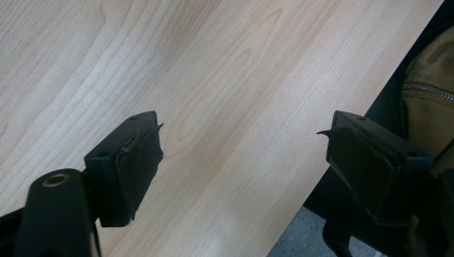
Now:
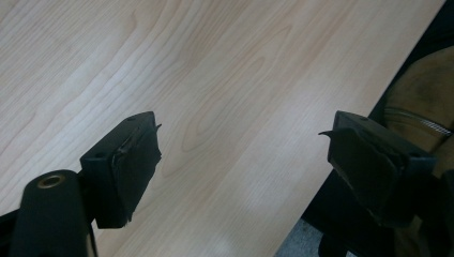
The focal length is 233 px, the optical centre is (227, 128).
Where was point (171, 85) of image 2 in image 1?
[148, 86]
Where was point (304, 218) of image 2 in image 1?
[306, 206]
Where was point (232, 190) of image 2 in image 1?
[219, 195]
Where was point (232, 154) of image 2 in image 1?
[218, 159]
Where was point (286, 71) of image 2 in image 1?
[276, 63]
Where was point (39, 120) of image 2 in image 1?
[11, 132]
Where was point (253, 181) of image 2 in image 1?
[240, 186]
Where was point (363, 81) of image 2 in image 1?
[364, 71]
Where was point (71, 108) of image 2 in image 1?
[44, 117]
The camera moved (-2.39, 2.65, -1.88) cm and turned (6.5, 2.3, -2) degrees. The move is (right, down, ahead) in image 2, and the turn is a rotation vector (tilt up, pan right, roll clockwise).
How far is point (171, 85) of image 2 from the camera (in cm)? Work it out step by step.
Same point in image 1: (148, 86)
Lens distortion: small
Corrected for the turn = (148, 86) rotated by (-6.5, -2.3, 2) degrees = (140, 110)
Parallax in x = 140 - 171 = -31 px
Pixels from centre = 140 - 227 = -87 px
Depth = (focal length * move right - pixels from centre * move ahead) / parallax = (233 * (-2.39) - (-87) * (-1.88)) / (-31) = (-556.87 - 163.56) / (-31) = -720.43 / (-31) = 23.2 cm
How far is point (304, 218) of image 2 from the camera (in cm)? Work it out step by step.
Same point in image 1: (306, 206)
Lens distortion: small
Corrected for the turn = (306, 206) rotated by (-6.5, -2.3, 2) degrees = (296, 238)
Parallax in y = 238 - 218 = 20 px
Pixels from centre = 238 - 128 = 110 px
Depth = (focal length * move down - pixels from centre * move ahead) / parallax = (233 * 2.65 - 110 * (-1.88)) / 20 = (617.45 - (-206.8)) / 20 = 824.25 / 20 = 41.2 cm
